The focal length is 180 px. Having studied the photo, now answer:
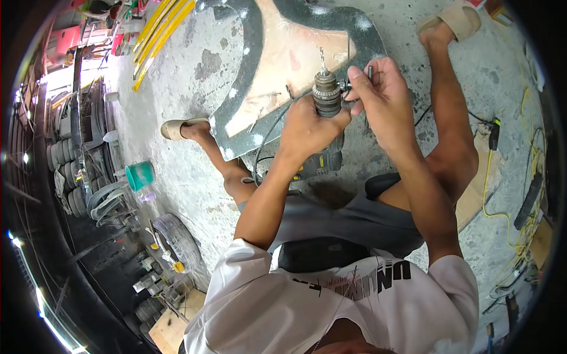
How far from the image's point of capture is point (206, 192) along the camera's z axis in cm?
106.7

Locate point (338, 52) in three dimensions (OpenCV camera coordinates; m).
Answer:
(0.144, -0.311, 0.370)

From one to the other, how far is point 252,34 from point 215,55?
1.332 feet

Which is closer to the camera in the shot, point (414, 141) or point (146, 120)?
point (414, 141)

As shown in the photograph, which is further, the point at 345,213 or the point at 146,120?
the point at 146,120

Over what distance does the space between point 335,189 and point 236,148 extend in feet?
1.338

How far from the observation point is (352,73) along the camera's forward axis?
0.645 ft

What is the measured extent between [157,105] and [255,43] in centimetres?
105.7

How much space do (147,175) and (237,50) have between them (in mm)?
1340

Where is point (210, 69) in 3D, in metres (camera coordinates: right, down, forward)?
(-0.372, -0.541, 0.767)

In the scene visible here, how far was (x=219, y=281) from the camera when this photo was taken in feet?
0.863

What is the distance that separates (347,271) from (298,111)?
313mm

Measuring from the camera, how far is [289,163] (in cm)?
27.4

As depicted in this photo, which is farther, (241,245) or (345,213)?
(345,213)

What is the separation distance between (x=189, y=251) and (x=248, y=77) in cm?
139.7

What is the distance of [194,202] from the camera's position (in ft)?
3.848

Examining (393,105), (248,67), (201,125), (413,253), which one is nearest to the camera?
(393,105)

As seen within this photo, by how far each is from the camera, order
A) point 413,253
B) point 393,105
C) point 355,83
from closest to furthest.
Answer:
point 393,105, point 355,83, point 413,253

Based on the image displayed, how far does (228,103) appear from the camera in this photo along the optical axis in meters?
0.563

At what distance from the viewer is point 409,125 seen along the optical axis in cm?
17.0

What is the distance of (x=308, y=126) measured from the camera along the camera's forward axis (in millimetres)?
255

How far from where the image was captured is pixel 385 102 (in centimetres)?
17.5

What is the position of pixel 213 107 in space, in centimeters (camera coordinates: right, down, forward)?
(-35.1, -34.2, 82.7)
